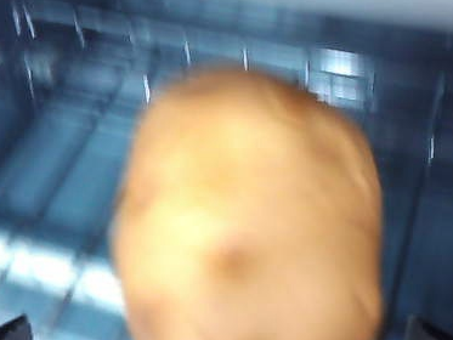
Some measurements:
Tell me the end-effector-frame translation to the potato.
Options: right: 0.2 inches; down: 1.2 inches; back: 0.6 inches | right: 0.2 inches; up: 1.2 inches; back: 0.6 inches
right: 0.2 inches; up: 1.2 inches; back: 0.6 inches

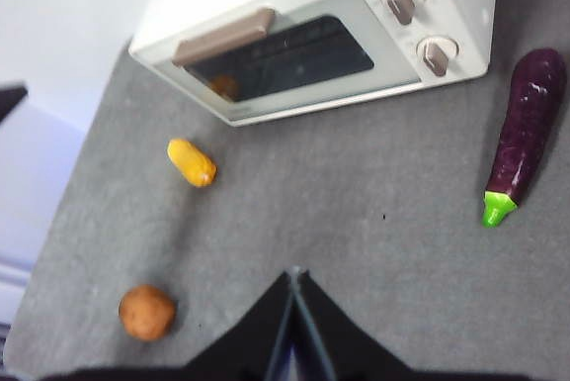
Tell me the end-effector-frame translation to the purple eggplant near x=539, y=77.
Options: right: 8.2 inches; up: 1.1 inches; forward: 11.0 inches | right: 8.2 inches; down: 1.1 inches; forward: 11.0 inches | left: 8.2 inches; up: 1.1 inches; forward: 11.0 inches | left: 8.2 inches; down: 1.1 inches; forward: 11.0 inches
right: 8.2 inches; up: 1.1 inches; forward: 11.0 inches

